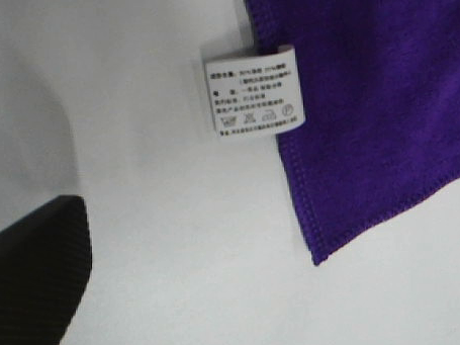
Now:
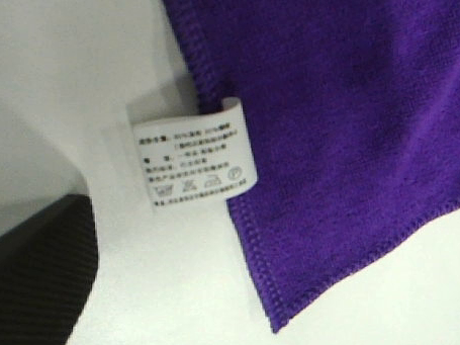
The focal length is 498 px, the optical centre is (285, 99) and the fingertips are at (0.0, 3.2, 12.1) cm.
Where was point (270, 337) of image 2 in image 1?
[310, 271]
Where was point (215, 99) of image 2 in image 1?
[272, 45]
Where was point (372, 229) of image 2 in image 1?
[403, 180]
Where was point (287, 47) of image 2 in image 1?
[333, 4]
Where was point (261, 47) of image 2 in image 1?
[311, 2]
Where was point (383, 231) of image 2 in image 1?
[413, 183]
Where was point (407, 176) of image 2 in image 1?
[435, 134]
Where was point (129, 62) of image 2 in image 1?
[204, 9]
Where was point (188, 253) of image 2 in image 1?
[244, 183]
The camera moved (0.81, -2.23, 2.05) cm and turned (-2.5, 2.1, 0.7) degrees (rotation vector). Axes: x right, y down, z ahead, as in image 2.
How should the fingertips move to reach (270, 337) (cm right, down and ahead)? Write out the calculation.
In image 1: (310, 271)
Lens distortion: small
With the camera's turn undone = (310, 271) rotated by (2.5, -2.1, -0.7) degrees = (293, 247)
Shift in y = 247 - 337 = -90 px
Pixels from centre = 247 - 99 = 148 px
Depth = (focal length * move down - pixels from centre * move ahead) / shift = (498 * (-2.23) - 148 * 2.05) / (-90) = (-1110.54 - 303.4) / (-90) = -1413.94 / (-90) = 15.7 cm
Right of the camera = (x - centre x) * depth / focal length = (270 - 285) * 15.7 / 498 = -0.5 cm
Down from the camera = (y - centre y) * depth / focal length = (337 - 99) * 15.7 / 498 = 7.5 cm
From the fingertips = (right, down, depth) - fingertips = (-0.5, 7.5, 15.7) - (0.0, 3.2, 12.1) = (-0.5, 4.3, 3.6) cm
Would closing now pinch that exact spot? no
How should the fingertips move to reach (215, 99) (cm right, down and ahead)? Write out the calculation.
In image 1: (272, 45)
Lens distortion: small
With the camera's turn undone = (272, 45) rotated by (2.5, -2.1, -0.7) degrees = (253, 23)
Shift in y = 23 - 99 = -76 px
Pixels from centre = 23 - 99 = -76 px
Depth = (focal length * move down - pixels from centre * move ahead) / shift = (498 * (-2.23) - (-76) * 2.05) / (-76) = (-1110.54 - (-155.8)) / (-76) = -954.74 / (-76) = 12.6 cm
Right of the camera = (x - centre x) * depth / focal length = (215 - 285) * 12.6 / 498 = -1.8 cm
Down from the camera = (y - centre y) * depth / focal length = (99 - 99) * 12.6 / 498 = 0.0 cm
From the fingertips = (right, down, depth) - fingertips = (-1.8, 0.0, 12.6) - (0.0, 3.2, 12.1) = (-1.8, -3.2, 0.5) cm
Would closing now pinch that exact spot? no
